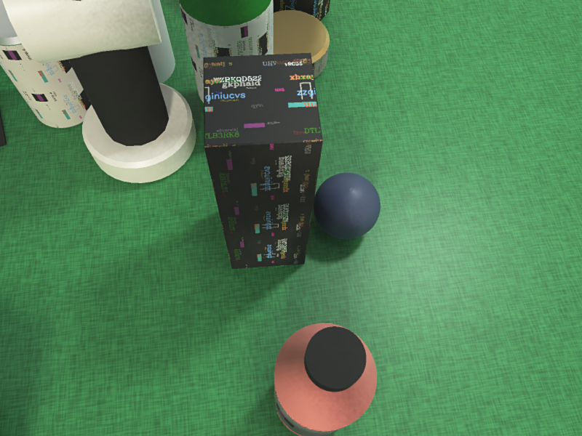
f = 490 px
Measured from the camera, the ball at (346, 206) is sixteen inches away.
Of the bottle at (328, 371) and the box at (262, 154), nearest the camera position is the bottle.
In the real scene, the bottle at (328, 371) and the box at (262, 154) are separated by five inches, point to point.
The distance between the lens and the point at (103, 211) is nineteen inches.
Seen from the camera, the point at (101, 81) lies at a depth of fifteen inches.
Looking at the point at (118, 171) and the point at (168, 15), what sits nearer the lens is the point at (118, 171).
Between the point at (52, 328) and the point at (393, 136), the one lying at greater depth is the point at (393, 136).
